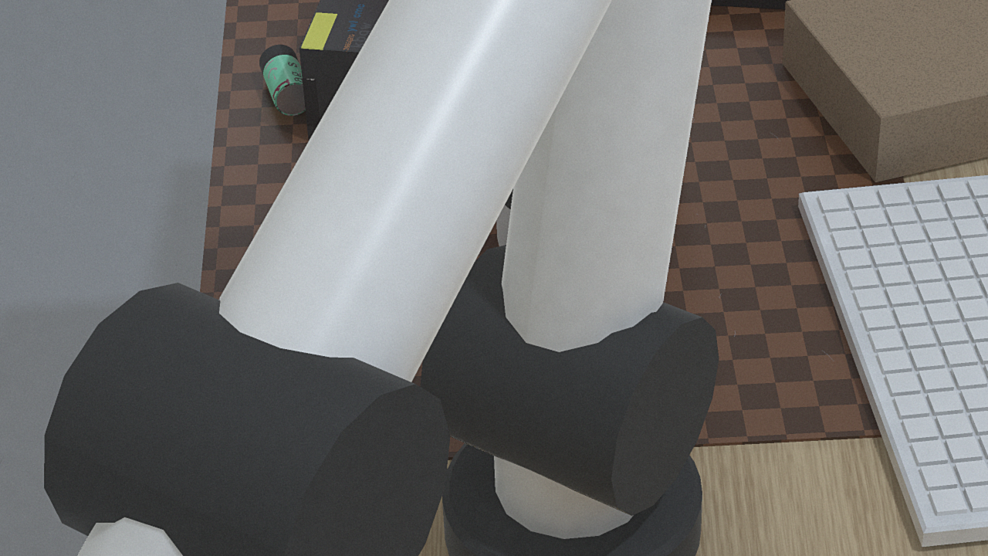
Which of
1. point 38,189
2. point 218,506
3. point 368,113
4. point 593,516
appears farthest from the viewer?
point 38,189

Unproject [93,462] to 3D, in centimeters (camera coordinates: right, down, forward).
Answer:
(-14.6, 6.7, 83.7)

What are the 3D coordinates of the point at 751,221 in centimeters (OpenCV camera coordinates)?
(16.1, -3.5, 143.2)

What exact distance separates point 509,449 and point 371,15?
0.451 m

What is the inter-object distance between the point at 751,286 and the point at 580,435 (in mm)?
313

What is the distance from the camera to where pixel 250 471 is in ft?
2.643

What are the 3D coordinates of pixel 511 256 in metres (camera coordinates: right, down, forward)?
(0.008, -0.010, 1.114)

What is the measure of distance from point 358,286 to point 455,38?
109 mm

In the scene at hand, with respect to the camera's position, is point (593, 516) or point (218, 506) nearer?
point (218, 506)

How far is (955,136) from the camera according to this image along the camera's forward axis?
1.456m

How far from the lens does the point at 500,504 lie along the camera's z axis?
119.3 cm

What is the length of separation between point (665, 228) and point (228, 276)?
1.299ft

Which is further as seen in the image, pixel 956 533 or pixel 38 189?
pixel 38 189

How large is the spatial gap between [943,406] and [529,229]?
30.4 cm

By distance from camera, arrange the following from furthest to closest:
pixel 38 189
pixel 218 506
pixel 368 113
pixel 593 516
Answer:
pixel 38 189 > pixel 593 516 > pixel 368 113 > pixel 218 506

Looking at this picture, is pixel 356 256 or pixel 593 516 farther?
pixel 593 516

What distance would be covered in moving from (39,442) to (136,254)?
0.317 metres

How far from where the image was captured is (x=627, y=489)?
3.671 ft

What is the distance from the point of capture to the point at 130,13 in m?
2.996

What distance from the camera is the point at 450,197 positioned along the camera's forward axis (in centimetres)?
87.8

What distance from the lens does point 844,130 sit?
148.9 centimetres

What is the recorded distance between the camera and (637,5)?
1027 mm

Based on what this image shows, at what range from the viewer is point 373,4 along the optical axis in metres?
1.506
